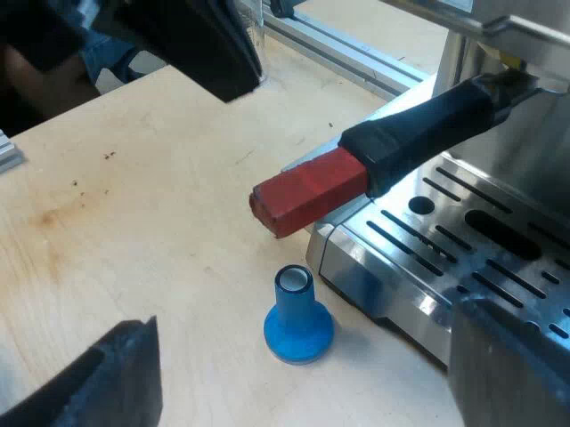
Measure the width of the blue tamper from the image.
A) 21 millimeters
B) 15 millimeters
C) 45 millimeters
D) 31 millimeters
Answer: C
